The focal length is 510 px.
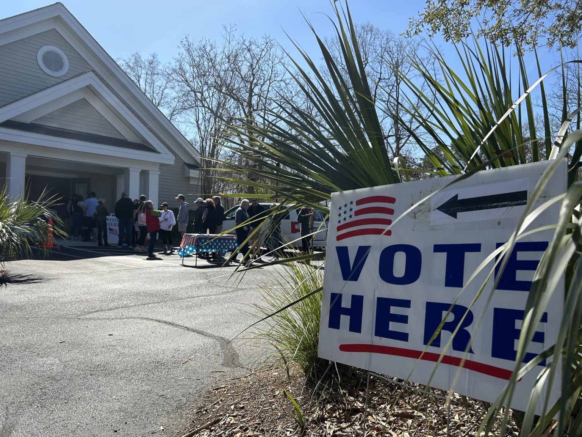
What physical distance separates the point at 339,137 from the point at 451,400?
1.55 meters

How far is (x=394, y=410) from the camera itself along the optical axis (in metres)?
2.91

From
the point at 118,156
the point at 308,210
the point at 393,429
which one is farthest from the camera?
the point at 118,156

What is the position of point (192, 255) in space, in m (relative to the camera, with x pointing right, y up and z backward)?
(-2.77, -1.04, -14.43)

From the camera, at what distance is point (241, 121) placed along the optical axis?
2.84 m

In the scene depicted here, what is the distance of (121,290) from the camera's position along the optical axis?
27.2ft

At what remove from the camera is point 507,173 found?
185 cm

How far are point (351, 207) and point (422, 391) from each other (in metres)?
0.90

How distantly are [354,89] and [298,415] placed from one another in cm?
185

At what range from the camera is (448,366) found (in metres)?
1.96

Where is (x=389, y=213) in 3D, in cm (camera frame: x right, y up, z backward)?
(44, 2, -231)

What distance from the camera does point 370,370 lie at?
2.26m

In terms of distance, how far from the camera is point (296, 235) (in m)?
15.8

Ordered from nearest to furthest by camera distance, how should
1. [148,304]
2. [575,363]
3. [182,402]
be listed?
[575,363] → [182,402] → [148,304]

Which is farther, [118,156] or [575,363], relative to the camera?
[118,156]

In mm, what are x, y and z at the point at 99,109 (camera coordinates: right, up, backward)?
(-7258, 4122, -19547)

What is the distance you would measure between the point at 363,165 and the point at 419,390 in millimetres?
1203

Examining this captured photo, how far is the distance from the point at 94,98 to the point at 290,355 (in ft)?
59.8

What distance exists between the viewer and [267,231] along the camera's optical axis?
296cm

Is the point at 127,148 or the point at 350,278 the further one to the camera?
the point at 127,148

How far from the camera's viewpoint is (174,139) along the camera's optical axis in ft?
76.2

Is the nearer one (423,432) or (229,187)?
(423,432)

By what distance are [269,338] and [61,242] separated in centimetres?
1501
